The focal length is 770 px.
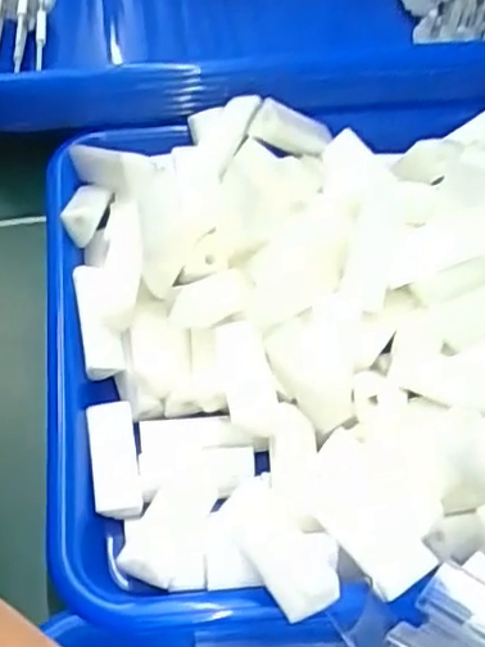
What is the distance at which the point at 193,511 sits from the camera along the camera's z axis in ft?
0.907

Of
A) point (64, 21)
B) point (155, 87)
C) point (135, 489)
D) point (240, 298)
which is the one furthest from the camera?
point (64, 21)

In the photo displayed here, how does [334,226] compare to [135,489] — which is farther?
[334,226]

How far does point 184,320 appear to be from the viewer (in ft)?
1.008

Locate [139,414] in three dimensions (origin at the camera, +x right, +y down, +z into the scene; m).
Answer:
(-0.043, 0.038, 0.312)

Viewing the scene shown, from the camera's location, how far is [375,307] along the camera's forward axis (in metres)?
0.328

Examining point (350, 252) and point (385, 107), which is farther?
point (385, 107)

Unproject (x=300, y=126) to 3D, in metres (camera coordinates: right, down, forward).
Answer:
(0.025, -0.090, 0.374)

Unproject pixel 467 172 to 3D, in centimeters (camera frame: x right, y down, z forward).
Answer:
(9.4, -6.3, 35.4)

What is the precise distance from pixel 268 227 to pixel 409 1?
0.192 metres

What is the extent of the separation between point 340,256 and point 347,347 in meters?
0.038

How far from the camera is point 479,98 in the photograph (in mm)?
418

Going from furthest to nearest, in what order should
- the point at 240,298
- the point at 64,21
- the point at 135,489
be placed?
the point at 64,21
the point at 240,298
the point at 135,489

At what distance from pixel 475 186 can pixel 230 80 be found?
0.125 meters

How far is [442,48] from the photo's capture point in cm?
40.8

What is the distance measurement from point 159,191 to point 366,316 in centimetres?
10.3

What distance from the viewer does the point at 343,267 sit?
0.329 m

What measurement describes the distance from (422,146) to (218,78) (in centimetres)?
10.3

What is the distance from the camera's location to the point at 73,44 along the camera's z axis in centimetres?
49.7

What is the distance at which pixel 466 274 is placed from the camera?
1.115 ft

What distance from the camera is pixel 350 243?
333 millimetres

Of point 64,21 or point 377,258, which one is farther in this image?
point 64,21

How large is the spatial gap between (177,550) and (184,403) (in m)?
0.066
